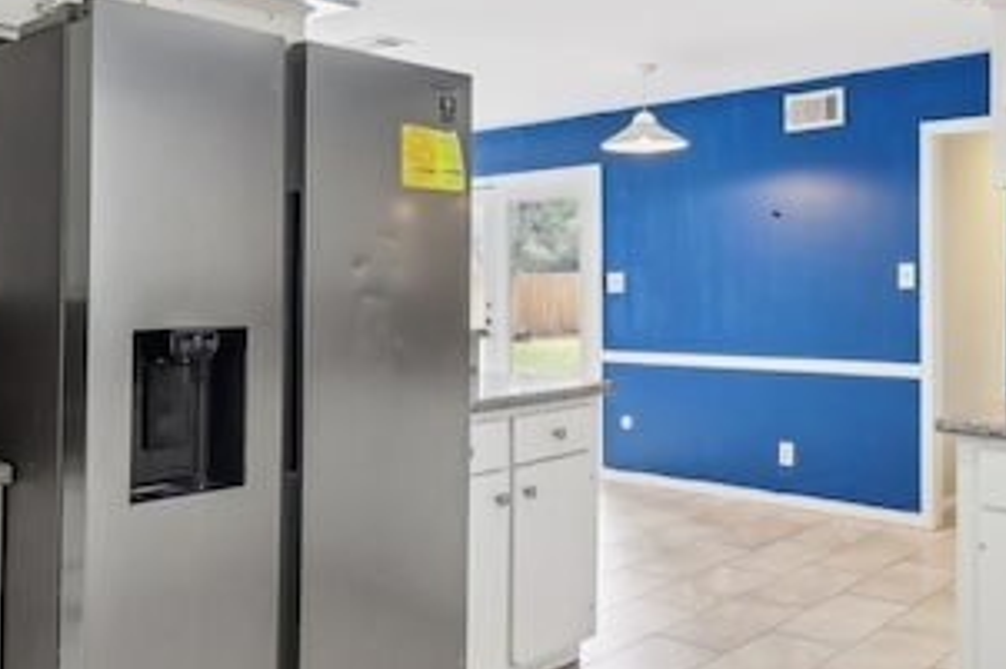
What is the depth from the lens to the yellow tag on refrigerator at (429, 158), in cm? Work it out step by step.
Opposite edges: (399, 160), (466, 161)
Physical span parallel to the image plane ~ 16.2 cm
Span in the image = sqrt((466 - 399)**2 + (161 - 160)**2) = 67 px
Focal length ~ 1020 px
Depth = focal length * physical span / span in the image = 1020 * 16.2 / 67 = 246.6 cm
